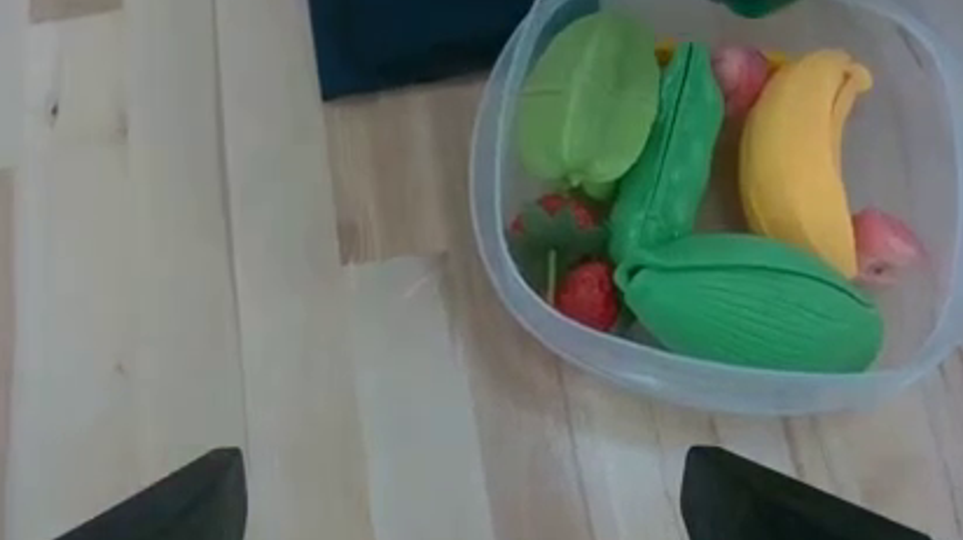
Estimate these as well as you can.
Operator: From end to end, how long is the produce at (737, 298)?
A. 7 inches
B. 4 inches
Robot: B.
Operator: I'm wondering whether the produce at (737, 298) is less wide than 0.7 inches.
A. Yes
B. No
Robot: B.
